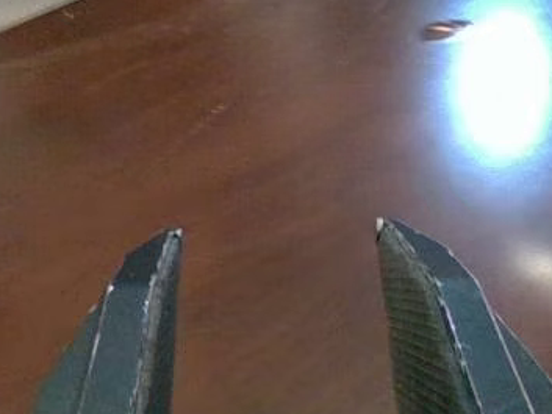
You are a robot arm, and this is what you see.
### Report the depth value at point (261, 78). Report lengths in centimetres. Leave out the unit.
35.7

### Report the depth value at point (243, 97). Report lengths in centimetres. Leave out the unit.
34.8

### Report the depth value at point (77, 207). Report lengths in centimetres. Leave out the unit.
30.7

